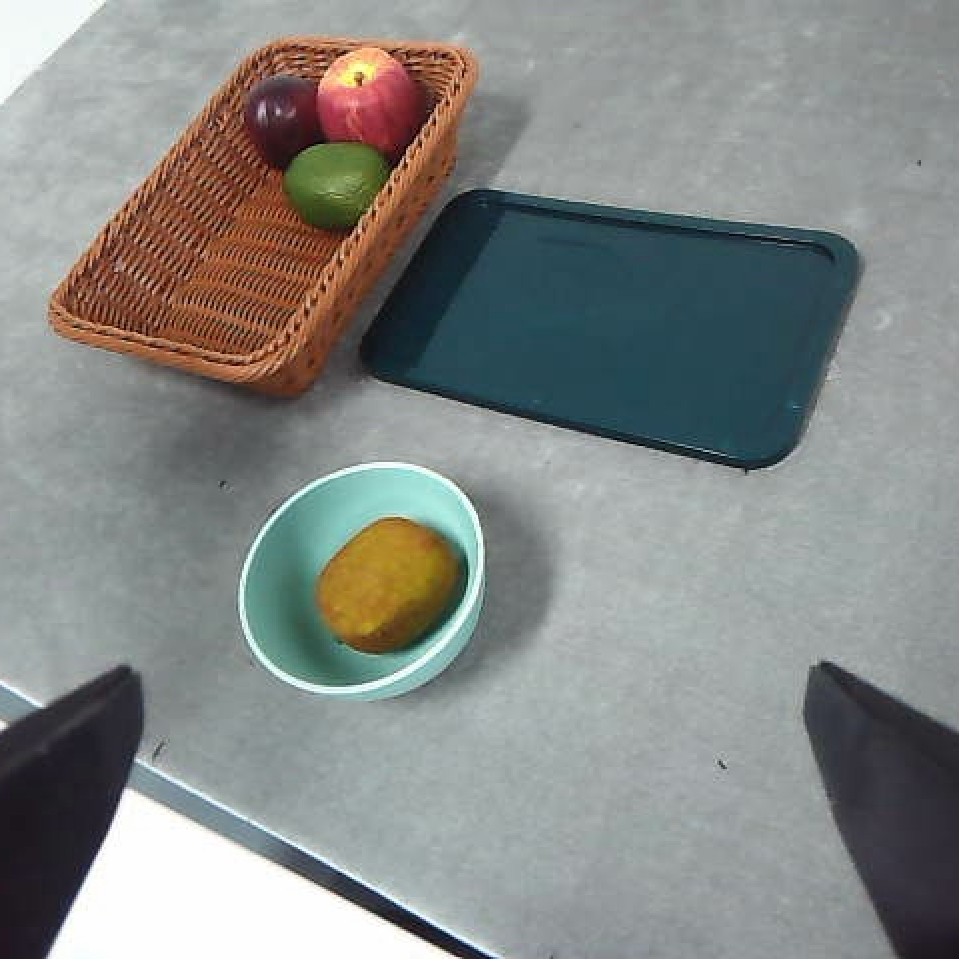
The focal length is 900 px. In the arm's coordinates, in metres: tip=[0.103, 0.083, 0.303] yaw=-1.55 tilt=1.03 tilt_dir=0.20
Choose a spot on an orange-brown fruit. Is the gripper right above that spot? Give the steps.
Orange-brown fruit: pixel (388, 586)
Spot straight below the gripper: below the image
Error right in the image ≈ -0.111 m
Error up in the image ≈ 0.158 m
Image right, in the arm's axes = (cos(yaw), sin(yaw)) = (cos(-1.55), sin(-1.55)) = (0.021, -1.000)
Image up, in the arm's axes = (-sin(yaw), cos(yaw)) = (1.000, 0.021)
Move = error right * image right + error up * image up = -0.111 * (0.021, -1.000) + 0.158 * (1.000, 0.021) = (0.156, 0.114) m
Goal = tip + move = (0.103, 0.083) + (0.156, 0.114) = (0.259, 0.197) m
Distance to move = sqrt(0.156^2 + 0.114^2) = 0.193 m
Lined up (within 0.02 m)? 0.193 >= 0.02, so no
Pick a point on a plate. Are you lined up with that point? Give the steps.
Plate: pixel (614, 318)
Spot straight below the gripper: below the image
Error right in the image ≈ 0.007 m
Error up in the image ≈ 0.339 m
Image right, in the arm's axes = (cos(yaw), sin(yaw)) = (cos(-1.55), sin(-1.55)) = (0.021, -1.000)
Image up, in the arm's axes = (-sin(yaw), cos(yaw)) = (1.000, 0.021)
Move = error right * image right + error up * image up = 0.007 * (0.021, -1.000) + 0.339 * (1.000, 0.021) = (0.339, 0.000) m
Goal = tip + move = (0.103, 0.083) + (0.339, 0.000) = (0.442, 0.083) m
Distance to move = sqrt(0.339^2 + 0.000^2) = 0.339 m
Lined up (within 0.02 m)? 0.339 >= 0.02, so no
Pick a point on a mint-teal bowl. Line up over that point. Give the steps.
Mint-teal bowl: pixel (268, 598)
Spot straight below the gripper: below the image
Error right in the image ≈ -0.171 m
Error up in the image ≈ 0.160 m
Image right, in the arm's axes = (cos(yaw), sin(yaw)) = (cos(-1.55), sin(-1.55)) = (0.021, -1.000)
Image up, in the arm's axes = (-sin(yaw), cos(yaw)) = (1.000, 0.021)
Move = error right * image right + error up * image up = -0.171 * (0.021, -1.000) + 0.160 * (1.000, 0.021) = (0.156, 0.174) m
Goal = tip + move = (0.103, 0.083) + (0.156, 0.174) = (0.259, 0.257) m
Distance to move = sqrt(0.156^2 + 0.174^2) = 0.234 m
Lined up already (within 0.02 m)? 0.234 >= 0.02, so no
